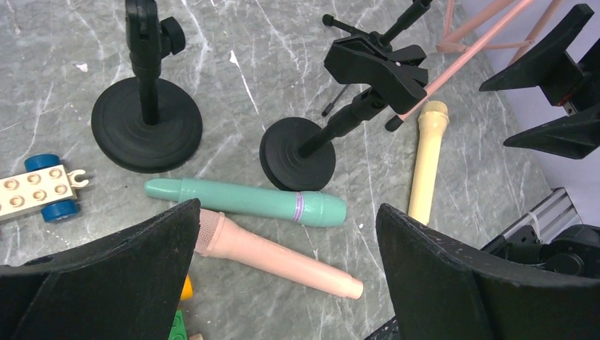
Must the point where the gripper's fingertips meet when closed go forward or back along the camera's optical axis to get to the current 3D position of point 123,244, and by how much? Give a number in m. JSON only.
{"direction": "back", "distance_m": 0.059}

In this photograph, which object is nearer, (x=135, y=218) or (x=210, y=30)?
(x=135, y=218)

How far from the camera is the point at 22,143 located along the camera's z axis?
301 mm

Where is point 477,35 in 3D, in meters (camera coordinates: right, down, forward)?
(0.408, -0.313, 0.693)

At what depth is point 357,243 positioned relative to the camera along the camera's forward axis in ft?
1.42

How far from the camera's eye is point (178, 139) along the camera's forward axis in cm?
34.8

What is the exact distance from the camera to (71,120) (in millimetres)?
323

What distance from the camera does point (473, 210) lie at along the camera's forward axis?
551 mm

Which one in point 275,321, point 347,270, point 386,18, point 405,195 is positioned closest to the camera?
point 275,321

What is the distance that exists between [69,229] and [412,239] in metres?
0.33

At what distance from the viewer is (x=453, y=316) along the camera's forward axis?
7.5 centimetres

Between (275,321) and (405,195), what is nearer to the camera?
(275,321)

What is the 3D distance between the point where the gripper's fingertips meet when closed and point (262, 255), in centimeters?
20.4

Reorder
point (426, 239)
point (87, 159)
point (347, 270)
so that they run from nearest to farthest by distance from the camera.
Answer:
point (426, 239), point (87, 159), point (347, 270)

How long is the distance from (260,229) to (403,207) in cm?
23.8

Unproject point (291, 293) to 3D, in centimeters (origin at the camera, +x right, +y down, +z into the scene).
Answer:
(-1.0, 15.0, 37.5)

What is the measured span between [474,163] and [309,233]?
1.259ft

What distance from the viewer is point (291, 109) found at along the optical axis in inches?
17.43

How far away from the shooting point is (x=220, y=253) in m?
0.32

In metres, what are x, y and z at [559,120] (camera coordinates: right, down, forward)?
(0.273, -0.054, 0.317)

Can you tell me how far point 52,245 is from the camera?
0.953 ft

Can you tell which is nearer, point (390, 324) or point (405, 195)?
point (390, 324)

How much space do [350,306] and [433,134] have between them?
301 millimetres

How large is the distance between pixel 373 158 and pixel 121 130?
34.7cm

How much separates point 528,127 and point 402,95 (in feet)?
2.10

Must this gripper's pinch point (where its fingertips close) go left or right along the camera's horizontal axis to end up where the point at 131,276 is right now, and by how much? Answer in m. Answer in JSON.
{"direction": "left", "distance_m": 0.043}

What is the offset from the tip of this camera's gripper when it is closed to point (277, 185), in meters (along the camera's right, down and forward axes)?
(-0.023, 0.001, 0.250)
